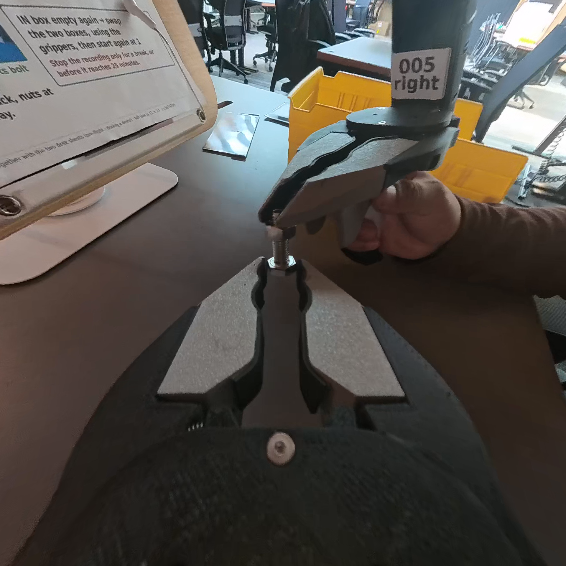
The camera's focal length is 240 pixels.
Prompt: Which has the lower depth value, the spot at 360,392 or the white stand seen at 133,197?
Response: The spot at 360,392 sits closer.

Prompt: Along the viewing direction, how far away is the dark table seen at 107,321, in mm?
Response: About 193 mm from the camera.

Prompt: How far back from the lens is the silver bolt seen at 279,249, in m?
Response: It's about 0.14 m away.

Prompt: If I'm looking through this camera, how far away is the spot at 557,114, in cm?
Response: The spot at 557,114 sits about 383 cm away.

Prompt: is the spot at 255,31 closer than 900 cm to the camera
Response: Yes

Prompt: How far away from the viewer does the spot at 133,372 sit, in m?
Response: It's 0.07 m away.

